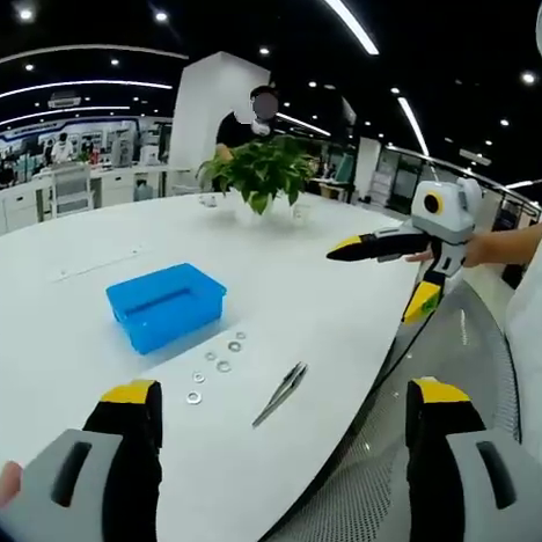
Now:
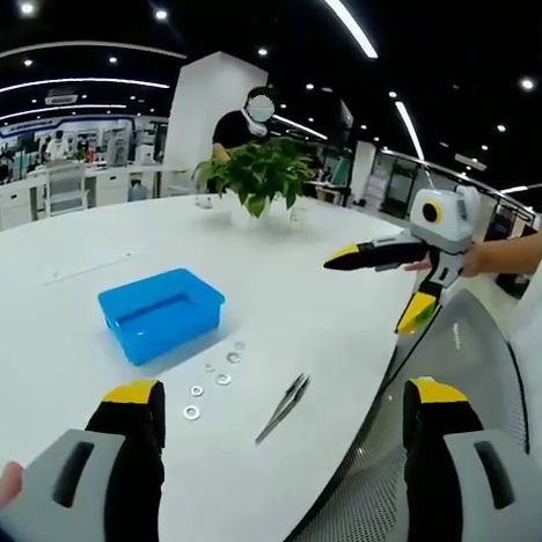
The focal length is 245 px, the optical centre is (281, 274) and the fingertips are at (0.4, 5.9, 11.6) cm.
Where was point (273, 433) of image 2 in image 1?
[269, 418]
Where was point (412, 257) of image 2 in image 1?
[414, 248]
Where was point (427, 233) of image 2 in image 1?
[429, 224]
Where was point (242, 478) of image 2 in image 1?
[238, 462]
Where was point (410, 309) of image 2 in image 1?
[415, 298]
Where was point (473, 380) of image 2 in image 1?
[468, 369]
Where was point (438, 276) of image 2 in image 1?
[441, 266]
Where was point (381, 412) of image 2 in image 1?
[379, 404]
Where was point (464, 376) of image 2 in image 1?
[458, 365]
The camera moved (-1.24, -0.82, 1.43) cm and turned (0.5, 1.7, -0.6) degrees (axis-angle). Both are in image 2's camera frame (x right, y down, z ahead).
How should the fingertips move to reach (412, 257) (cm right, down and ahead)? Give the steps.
In image 1: (414, 248)
Lens distortion: too large to triangulate
Depth by eye ~ 27.3 cm
Right of the camera ~ 16.4 cm
Down from the camera ~ -2.1 cm
Offset = (right, down, depth) - fingertips = (16.4, -2.1, 27.3) - (0.4, 5.9, 11.6) = (16.0, -8.0, 15.7) cm
Between the fingers? no
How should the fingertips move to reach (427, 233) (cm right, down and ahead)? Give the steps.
In image 1: (429, 224)
Lens distortion: too large to triangulate
Depth by eye ~ 25.4 cm
Right of the camera ~ 17.7 cm
Down from the camera ~ -5.0 cm
Offset = (right, down, depth) - fingertips = (17.7, -5.0, 25.4) - (0.4, 5.9, 11.6) = (17.3, -10.9, 13.8) cm
Between the fingers? no
